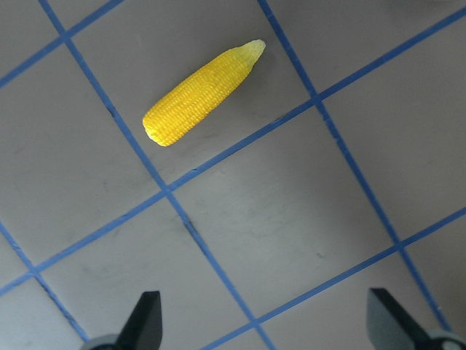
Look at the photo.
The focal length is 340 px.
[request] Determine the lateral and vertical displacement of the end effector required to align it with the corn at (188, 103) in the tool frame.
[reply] The alignment correction needed for the corn at (188, 103) in the gripper's own frame is 6.9 cm left and 11.8 cm up.
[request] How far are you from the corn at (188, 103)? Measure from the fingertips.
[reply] The fingertips are 29.4 cm from the corn at (188, 103).
